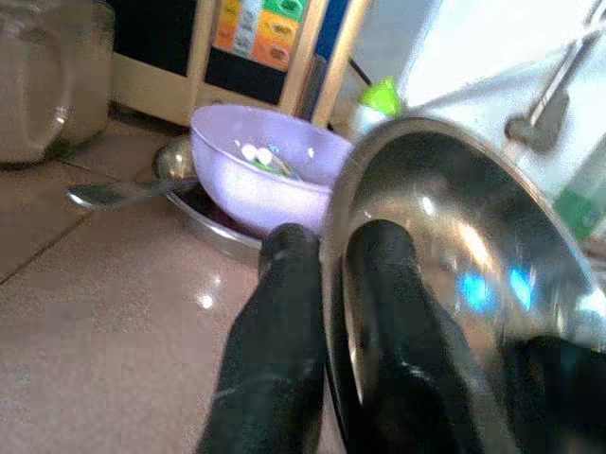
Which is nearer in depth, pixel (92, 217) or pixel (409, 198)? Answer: Pixel (409, 198).
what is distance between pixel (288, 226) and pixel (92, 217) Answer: 18.8 cm.
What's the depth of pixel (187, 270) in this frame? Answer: 22.3 cm.
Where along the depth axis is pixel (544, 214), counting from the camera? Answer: 17.0 cm.
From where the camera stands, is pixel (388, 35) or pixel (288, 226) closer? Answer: Pixel (288, 226).
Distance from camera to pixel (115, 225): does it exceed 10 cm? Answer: Yes.
